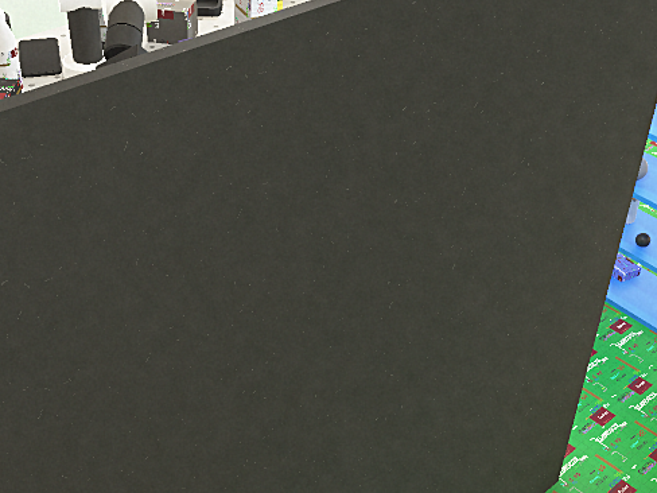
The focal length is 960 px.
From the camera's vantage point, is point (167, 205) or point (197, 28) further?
point (197, 28)

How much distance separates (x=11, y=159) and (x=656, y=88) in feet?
3.833

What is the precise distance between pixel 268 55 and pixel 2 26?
818 mm

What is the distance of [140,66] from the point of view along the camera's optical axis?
869 mm

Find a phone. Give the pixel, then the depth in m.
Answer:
[39, 57], 1.804 m

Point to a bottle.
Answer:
(2, 47)

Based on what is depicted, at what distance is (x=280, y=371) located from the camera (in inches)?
48.81

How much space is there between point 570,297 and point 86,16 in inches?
39.37

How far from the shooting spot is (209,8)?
199.4cm

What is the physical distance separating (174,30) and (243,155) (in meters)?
0.939

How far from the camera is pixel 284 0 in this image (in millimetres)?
2089

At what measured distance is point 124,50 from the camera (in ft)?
4.657

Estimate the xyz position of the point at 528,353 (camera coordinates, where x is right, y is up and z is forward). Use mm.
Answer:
(365, -195, 1764)

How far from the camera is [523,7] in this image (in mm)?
1249

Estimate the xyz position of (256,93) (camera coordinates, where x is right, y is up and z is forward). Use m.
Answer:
(-0.074, 0.156, 0.985)

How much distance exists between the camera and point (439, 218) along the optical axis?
134.1 cm

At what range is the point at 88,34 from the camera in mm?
1692
